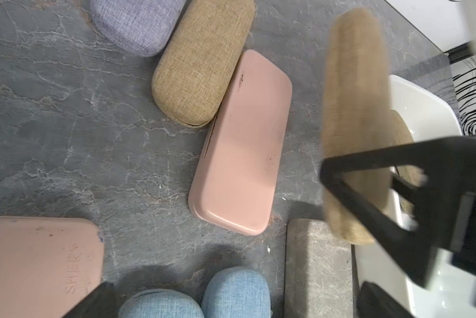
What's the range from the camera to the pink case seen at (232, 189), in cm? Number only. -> 21.7
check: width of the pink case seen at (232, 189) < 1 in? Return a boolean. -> false
